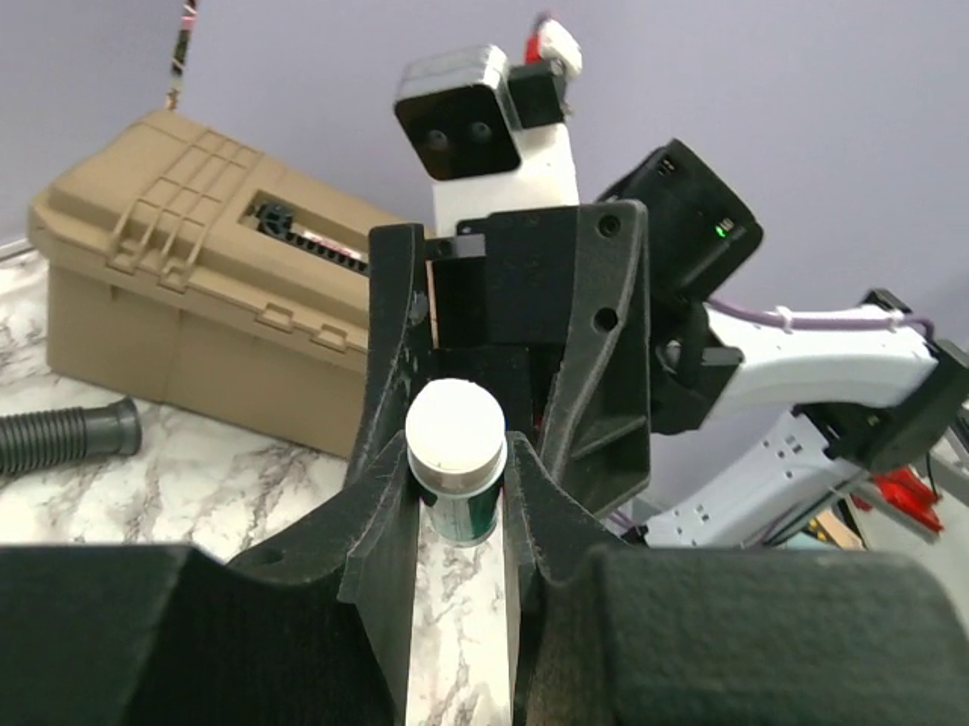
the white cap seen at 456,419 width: 0.018 m
